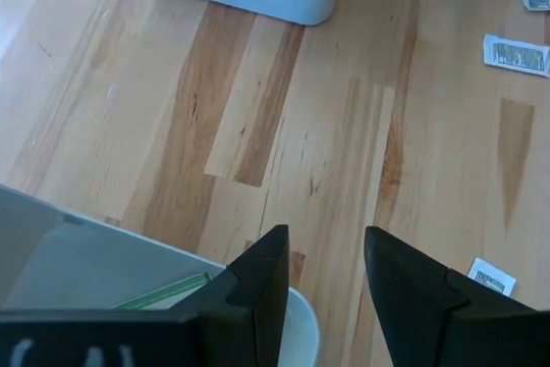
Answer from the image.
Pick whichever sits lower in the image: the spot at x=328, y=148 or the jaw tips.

the jaw tips

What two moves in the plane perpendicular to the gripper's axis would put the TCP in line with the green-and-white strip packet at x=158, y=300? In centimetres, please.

10.7 centimetres left and 9.1 centimetres down

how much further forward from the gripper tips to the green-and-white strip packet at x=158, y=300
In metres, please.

0.084 metres

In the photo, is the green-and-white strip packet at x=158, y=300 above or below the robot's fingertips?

below

